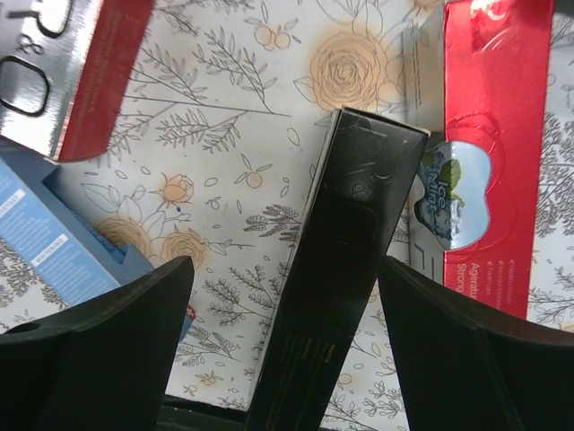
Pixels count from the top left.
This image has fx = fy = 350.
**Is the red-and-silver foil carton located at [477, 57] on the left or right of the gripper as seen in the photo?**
right

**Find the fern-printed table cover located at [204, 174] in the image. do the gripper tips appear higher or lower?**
lower

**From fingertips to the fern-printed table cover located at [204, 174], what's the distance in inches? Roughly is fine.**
3 inches

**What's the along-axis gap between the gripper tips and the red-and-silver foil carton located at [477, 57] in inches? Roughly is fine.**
2 inches

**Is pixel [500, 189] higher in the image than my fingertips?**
yes

